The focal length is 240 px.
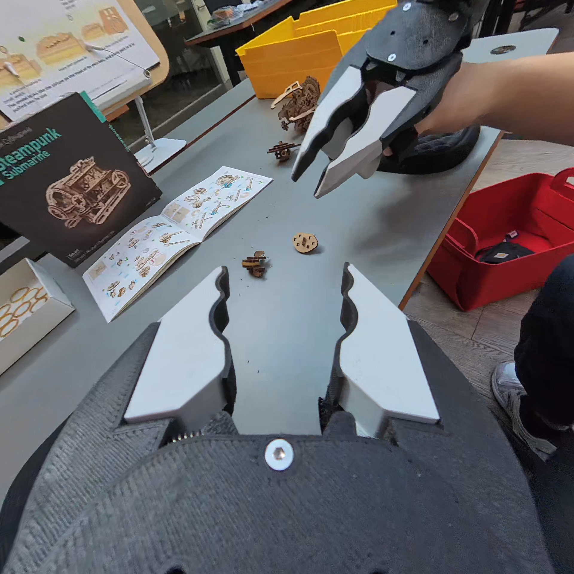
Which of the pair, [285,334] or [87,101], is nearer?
[285,334]

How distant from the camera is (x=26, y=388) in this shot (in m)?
0.273

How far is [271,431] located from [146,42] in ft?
2.314

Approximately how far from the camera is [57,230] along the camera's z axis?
36.2 cm

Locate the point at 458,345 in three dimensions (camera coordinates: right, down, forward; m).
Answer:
(0.598, 0.203, 0.840)

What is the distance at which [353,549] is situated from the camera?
0.127 ft

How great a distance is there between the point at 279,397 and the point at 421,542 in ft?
0.535

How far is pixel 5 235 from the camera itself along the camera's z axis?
1.350 meters

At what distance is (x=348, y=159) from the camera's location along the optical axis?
19.9 centimetres

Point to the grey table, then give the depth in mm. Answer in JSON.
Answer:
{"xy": [357, 223], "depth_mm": 280}

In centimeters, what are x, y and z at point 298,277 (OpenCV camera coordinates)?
(1.2, -1.0, 25.8)

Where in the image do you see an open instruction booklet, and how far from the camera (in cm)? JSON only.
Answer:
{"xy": [174, 236], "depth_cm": 35.2}

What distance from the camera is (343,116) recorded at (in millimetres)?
220

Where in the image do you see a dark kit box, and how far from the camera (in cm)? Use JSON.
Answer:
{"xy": [71, 183], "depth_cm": 35.4}

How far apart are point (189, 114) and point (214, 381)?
4812mm

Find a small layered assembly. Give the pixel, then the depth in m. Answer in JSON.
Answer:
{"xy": [254, 264], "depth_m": 0.268}

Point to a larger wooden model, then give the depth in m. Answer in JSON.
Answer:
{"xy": [298, 102], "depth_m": 0.405}

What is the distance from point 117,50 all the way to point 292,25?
452 mm

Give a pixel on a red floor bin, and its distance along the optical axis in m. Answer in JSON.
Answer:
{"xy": [503, 236], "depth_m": 1.031}

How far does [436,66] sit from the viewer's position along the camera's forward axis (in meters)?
0.177

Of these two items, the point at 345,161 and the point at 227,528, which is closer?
the point at 227,528

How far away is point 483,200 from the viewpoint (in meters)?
0.903

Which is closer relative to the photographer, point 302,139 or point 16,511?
point 16,511
